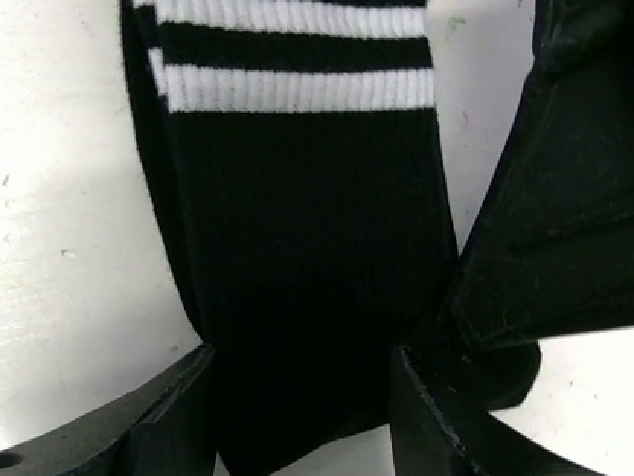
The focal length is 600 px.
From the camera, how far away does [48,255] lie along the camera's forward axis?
0.138m

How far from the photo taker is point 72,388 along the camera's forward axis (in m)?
0.138

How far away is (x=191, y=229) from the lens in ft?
0.487

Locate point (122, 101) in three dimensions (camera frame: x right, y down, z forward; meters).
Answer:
(-0.047, -0.033, 0.149)

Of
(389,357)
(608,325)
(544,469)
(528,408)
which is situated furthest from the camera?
(528,408)

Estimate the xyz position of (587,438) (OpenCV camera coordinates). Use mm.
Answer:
(95, 71, 202)

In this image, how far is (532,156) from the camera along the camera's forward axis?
136 mm

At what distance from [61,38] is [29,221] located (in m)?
0.044

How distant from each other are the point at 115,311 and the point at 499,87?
13.9 cm

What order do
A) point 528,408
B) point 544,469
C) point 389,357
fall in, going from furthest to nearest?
1. point 528,408
2. point 389,357
3. point 544,469

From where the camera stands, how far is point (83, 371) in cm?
13.9

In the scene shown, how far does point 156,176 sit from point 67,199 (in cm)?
2.1

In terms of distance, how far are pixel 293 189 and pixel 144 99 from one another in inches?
1.69

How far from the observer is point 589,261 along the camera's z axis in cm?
13.3

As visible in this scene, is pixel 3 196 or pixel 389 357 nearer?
pixel 3 196

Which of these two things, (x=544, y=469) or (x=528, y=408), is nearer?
(x=544, y=469)

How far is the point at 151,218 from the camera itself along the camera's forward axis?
0.149m

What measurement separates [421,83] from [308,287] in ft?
0.229

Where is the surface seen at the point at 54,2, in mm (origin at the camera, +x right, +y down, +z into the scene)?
(-62, -55, 145)

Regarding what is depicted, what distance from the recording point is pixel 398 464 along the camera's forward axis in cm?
12.6

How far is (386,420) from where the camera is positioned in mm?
168

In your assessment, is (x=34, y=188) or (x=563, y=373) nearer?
(x=34, y=188)
